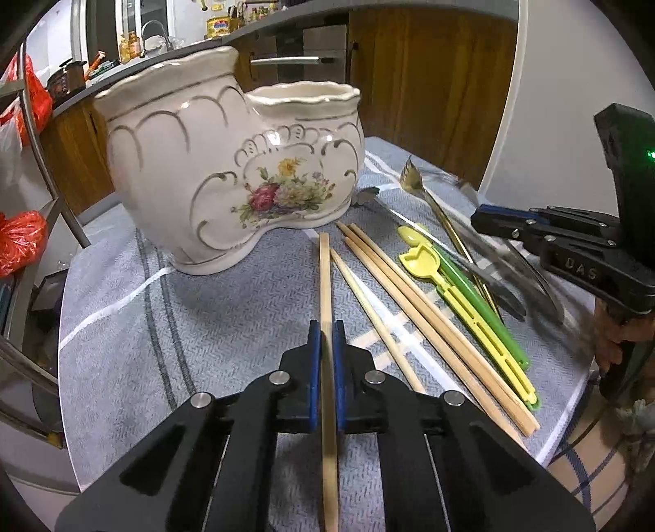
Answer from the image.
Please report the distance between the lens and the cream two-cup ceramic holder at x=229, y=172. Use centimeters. About 11.2 centimeters.
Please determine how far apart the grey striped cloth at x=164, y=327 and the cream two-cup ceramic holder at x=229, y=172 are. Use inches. Straight line: 4.0 inches.
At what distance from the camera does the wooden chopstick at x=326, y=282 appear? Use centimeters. Its depth is about 15.1 centimeters.
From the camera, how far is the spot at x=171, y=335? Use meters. Roughly 0.128 meters.
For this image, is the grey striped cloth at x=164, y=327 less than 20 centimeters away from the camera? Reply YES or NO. YES
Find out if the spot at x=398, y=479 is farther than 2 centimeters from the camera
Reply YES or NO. YES
